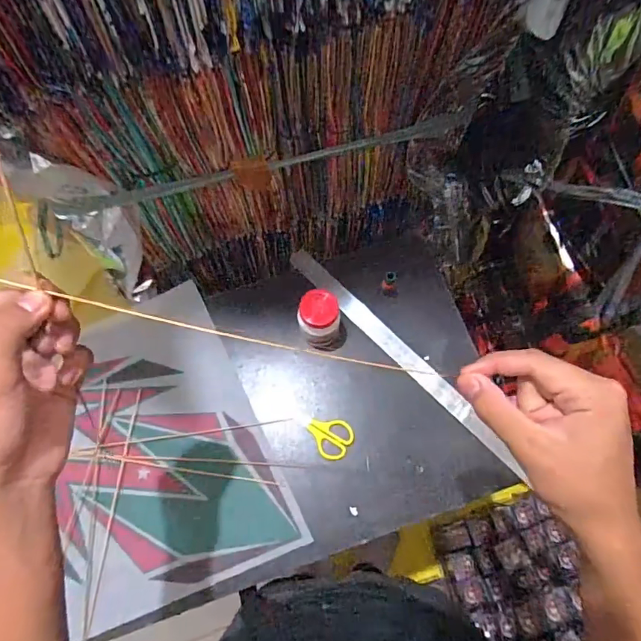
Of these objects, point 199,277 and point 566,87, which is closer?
point 566,87

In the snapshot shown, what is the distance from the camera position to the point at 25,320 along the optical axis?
0.876ft

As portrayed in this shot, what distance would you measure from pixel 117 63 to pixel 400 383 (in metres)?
0.49

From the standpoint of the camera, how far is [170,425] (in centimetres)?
65.1

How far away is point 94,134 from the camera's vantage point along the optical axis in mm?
509

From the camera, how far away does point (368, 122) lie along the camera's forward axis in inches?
24.64

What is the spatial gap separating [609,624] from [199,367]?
1.742 ft

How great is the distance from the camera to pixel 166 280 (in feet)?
2.66

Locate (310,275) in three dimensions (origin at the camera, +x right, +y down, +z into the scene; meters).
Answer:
(-0.015, -0.069, 0.702)

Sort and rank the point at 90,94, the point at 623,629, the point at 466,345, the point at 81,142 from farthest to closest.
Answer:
the point at 466,345, the point at 81,142, the point at 90,94, the point at 623,629

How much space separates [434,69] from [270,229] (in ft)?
1.14

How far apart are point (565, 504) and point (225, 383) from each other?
1.550 ft

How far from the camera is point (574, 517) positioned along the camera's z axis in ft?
0.94

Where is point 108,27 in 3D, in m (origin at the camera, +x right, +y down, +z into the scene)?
(-0.184, -0.254, 0.400)

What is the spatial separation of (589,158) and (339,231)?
0.40 meters

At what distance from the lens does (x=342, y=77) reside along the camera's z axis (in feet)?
1.77

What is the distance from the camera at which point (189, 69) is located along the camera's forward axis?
1.517 ft

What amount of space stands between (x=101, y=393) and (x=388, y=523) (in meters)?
0.43

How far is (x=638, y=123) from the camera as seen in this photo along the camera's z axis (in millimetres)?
495

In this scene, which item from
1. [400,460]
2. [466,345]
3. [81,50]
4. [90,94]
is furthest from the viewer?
[466,345]

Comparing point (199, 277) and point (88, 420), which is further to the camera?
point (199, 277)

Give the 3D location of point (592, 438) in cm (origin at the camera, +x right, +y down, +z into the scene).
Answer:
(16.3, 7.1, 27.8)
